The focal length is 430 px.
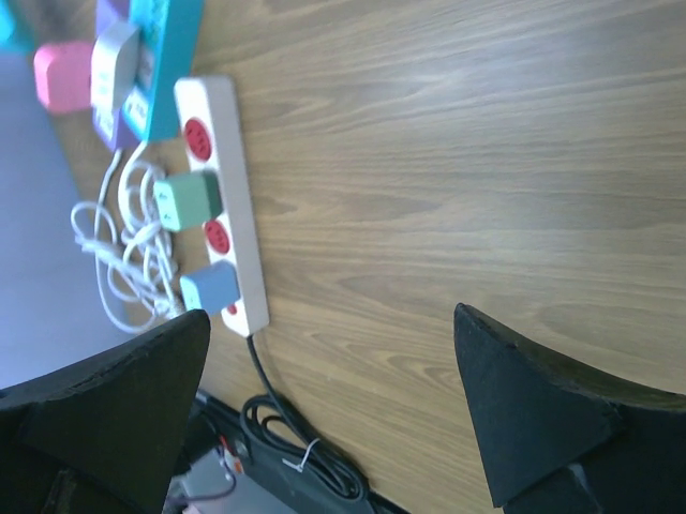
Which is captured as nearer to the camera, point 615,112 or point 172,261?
point 615,112

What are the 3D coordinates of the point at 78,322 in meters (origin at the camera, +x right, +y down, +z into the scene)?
(-0.485, 0.114, 0.765)

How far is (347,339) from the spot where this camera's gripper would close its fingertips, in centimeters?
23.6

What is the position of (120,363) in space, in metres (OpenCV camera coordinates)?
(-0.051, 0.023, 0.095)

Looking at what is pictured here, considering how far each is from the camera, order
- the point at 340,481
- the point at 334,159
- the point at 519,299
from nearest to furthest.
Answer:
the point at 519,299 < the point at 334,159 < the point at 340,481

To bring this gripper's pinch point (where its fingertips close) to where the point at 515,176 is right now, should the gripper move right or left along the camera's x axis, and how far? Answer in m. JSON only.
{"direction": "right", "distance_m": 0.097}

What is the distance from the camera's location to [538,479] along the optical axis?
83mm

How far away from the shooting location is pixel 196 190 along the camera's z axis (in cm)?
34.6

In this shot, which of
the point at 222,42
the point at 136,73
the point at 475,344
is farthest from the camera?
the point at 136,73

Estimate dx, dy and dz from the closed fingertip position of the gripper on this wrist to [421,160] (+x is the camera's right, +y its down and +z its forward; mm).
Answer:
(53, -81, 113)

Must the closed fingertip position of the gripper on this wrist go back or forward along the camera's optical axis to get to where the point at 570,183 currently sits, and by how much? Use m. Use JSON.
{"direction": "forward", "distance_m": 0.063}

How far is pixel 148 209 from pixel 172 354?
395 mm

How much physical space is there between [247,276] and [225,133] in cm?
13.6

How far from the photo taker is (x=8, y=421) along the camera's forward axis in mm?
62

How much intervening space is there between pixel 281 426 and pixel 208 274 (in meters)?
0.247

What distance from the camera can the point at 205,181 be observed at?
0.351m

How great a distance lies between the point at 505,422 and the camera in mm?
100

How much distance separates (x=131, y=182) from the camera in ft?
1.621

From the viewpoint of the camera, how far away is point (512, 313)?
26.1 cm

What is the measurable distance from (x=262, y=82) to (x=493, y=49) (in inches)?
7.20

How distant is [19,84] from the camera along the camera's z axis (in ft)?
2.146

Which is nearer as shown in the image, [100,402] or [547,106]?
[100,402]

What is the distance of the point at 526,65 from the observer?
0.204 m

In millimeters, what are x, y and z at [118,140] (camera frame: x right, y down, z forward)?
(-250, -132, 463)

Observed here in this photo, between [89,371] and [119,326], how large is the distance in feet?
2.546

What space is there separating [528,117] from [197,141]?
26.3cm

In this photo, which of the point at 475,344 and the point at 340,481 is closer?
the point at 475,344
